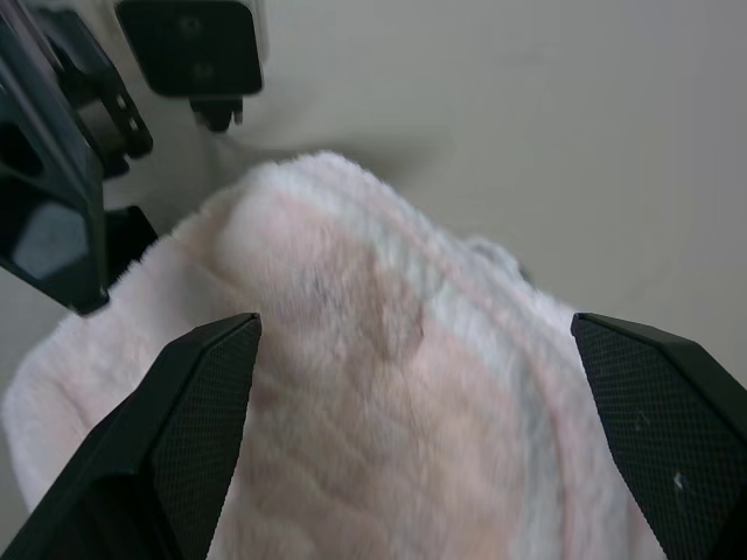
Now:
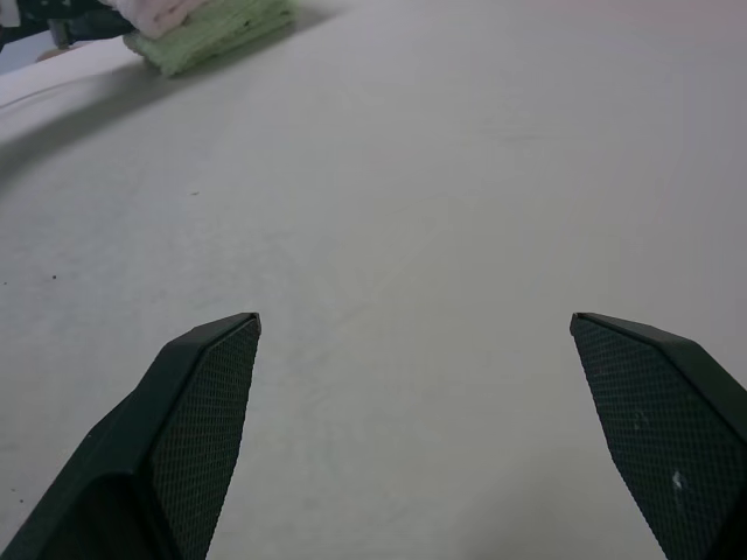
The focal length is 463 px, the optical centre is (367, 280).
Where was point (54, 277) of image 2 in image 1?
out of view
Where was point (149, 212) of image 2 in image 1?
hidden
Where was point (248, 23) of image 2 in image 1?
out of view
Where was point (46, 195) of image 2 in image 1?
out of view
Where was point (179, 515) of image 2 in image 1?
on the gripper
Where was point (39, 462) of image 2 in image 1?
out of view
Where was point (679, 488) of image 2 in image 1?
on the gripper
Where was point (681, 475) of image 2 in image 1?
on the gripper
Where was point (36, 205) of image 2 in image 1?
out of view
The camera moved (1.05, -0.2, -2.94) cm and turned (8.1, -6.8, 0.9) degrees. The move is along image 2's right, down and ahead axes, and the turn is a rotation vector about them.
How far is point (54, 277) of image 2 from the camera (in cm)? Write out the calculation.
Match in image 1: out of view, so can't triangulate
Depth by eye ~ 24.9 cm
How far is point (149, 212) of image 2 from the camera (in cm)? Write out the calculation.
Match in image 1: hidden, so can't triangulate
Depth by eye ~ 27.3 cm
